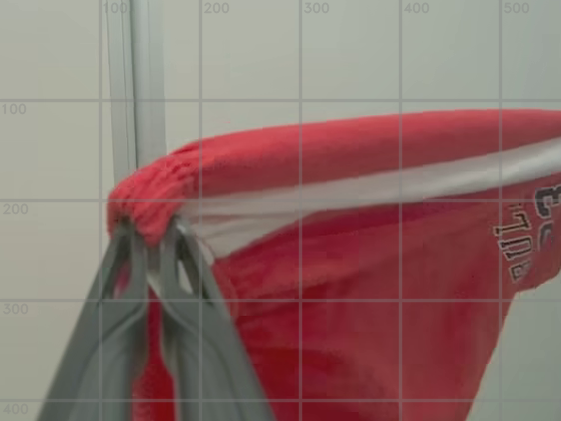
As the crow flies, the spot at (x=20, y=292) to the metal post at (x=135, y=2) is 13.3 inches.
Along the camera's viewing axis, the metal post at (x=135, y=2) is 20.5 inches out.
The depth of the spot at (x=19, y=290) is 17.9 inches.
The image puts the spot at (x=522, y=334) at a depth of 39.8 inches.
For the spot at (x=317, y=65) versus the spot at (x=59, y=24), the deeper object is the spot at (x=317, y=65).
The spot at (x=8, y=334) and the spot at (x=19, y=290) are 1.8 inches apart.
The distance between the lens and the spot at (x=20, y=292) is 18.0 inches.
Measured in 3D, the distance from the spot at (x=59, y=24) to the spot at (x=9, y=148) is 5.5 inches.
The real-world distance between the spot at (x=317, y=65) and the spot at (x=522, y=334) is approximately 25.8 inches.
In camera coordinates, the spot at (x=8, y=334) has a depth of 17.8 inches.
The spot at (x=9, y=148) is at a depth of 17.3 inches.
